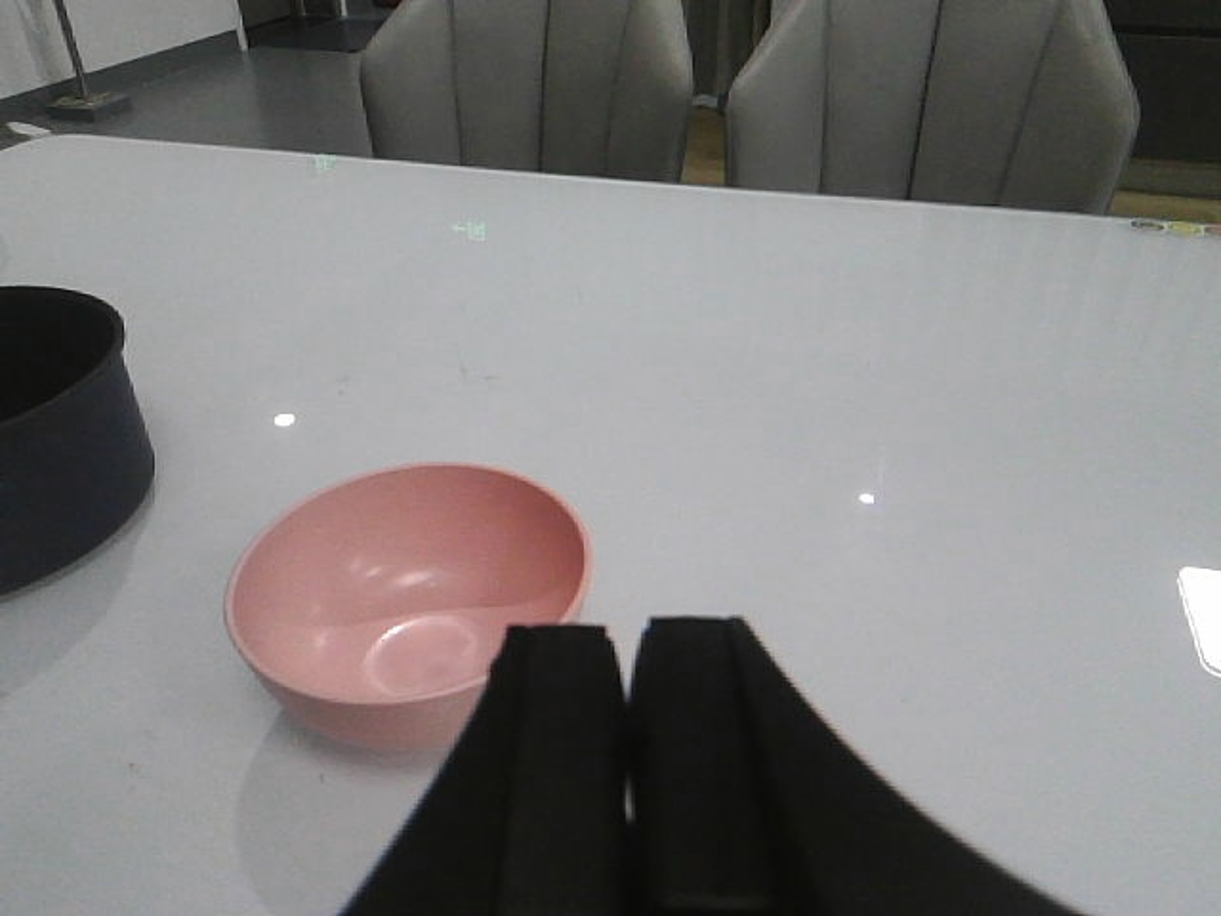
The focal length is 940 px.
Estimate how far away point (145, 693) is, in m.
0.382
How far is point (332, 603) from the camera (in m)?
0.389
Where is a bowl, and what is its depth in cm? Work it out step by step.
Position in the image: (371, 605)
Opposite edges: (285, 706), (519, 476)
Apparent size = √((519 - 285)² + (706 - 476)²) = 328 px
Real size ≈ 13.4 cm
Depth = focal length × real size / apparent size = 940 × 13.4 / 328 = 38.4 cm
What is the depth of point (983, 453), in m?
0.523
